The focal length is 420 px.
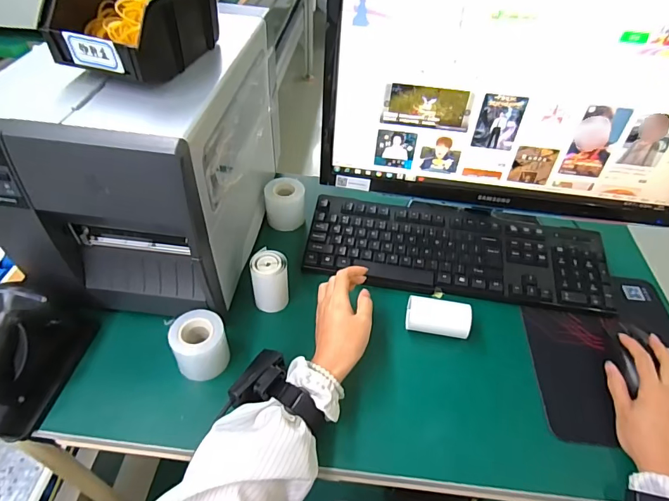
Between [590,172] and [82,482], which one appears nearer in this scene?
[590,172]

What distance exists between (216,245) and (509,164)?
402 millimetres

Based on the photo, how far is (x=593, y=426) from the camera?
0.474 m

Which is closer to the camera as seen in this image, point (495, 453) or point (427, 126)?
point (495, 453)

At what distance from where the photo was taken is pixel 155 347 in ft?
1.744

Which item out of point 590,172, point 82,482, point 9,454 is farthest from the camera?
point 9,454

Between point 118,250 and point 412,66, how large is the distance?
0.415 m

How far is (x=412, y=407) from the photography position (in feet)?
1.604

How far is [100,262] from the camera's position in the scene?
0.498 m

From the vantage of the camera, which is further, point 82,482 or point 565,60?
point 82,482

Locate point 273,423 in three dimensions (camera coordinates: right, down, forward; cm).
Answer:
(-5.7, 16.3, 39.2)

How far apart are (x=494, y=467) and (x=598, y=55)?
0.471m

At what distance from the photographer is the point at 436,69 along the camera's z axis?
50.7 cm

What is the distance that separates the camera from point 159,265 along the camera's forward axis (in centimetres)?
49.2

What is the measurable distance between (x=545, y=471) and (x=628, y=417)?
0.111 meters

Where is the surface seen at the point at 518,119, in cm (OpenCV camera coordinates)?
(23.4, -16.7, 53.1)

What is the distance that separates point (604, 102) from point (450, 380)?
1.262 ft

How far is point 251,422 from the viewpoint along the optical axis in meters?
0.419

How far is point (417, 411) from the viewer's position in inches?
19.12

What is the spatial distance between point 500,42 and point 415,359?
392 mm

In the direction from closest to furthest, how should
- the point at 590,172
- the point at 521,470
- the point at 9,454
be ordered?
the point at 521,470, the point at 590,172, the point at 9,454

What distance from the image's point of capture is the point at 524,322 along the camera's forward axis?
565 mm

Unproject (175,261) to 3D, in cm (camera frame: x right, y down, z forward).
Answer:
(-18.6, 1.3, 48.8)
